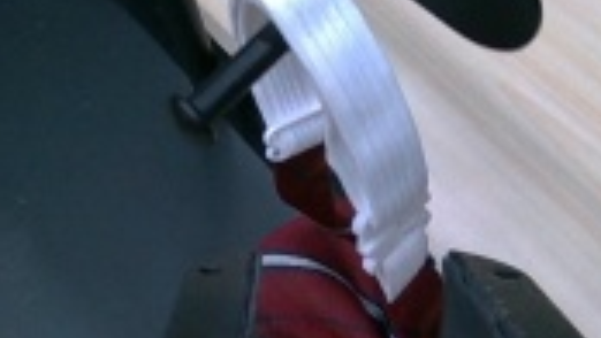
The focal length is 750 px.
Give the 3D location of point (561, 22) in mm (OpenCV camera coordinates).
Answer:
(107, -59, 320)

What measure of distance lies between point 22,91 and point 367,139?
251 millimetres

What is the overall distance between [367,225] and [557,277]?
175 millimetres

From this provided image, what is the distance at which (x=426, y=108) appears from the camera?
0.307 meters

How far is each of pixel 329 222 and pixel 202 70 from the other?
11.2 centimetres

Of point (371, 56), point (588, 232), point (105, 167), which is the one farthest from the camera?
point (105, 167)

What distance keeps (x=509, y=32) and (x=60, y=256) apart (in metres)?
0.224

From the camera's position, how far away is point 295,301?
223mm

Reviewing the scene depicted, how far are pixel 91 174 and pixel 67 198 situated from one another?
0.014 meters

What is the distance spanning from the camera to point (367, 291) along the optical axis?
232 mm

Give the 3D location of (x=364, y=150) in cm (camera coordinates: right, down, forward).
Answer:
(0.9, -0.2, 11.0)

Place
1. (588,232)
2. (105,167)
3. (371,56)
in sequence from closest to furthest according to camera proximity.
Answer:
(371,56) → (588,232) → (105,167)

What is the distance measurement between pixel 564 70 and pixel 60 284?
21.6cm

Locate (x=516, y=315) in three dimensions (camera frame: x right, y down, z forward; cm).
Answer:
(2.4, 1.6, 8.2)

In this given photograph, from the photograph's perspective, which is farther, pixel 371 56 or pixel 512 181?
pixel 512 181

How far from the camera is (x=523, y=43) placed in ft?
0.354

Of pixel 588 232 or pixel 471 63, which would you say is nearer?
pixel 588 232

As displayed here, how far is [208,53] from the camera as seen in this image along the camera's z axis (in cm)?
28.0

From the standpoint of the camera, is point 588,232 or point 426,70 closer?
point 588,232

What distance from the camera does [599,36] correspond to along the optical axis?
316mm

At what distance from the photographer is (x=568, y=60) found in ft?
1.024

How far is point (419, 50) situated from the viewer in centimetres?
31.9

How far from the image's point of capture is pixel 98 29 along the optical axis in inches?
13.11
